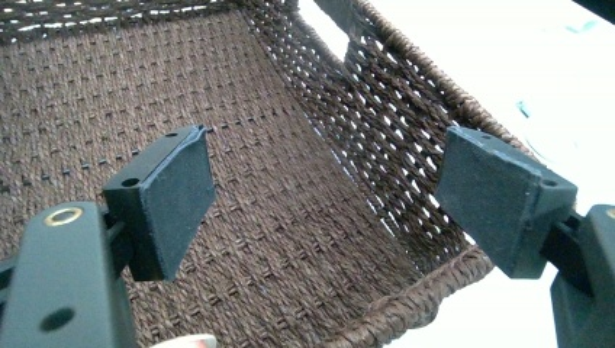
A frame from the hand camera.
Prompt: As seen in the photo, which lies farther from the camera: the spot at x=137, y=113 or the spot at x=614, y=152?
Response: spot at x=614, y=152

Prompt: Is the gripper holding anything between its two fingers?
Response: No, there is nothing held between the gripper's fingers.

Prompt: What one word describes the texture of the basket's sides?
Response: Woven

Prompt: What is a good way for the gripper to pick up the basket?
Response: Grip it by the rim.

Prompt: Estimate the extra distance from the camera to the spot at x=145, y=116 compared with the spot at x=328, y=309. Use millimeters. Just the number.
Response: 68

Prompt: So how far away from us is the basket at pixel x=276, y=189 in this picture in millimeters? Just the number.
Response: 241

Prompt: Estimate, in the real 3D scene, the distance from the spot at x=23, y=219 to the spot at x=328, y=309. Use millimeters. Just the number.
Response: 205

